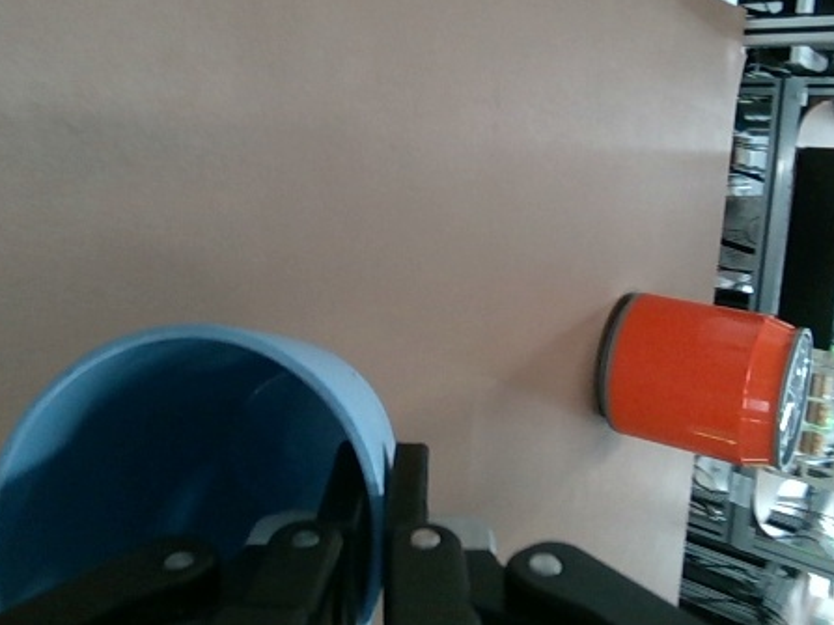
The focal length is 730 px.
Q: If x were measured leftward from the right edge, which of the dark blue cup and the image centre would have the higher x, the centre or the object?
A: the object
Q: Which side of the frame, right or left, is free of the dark blue cup?
A: right
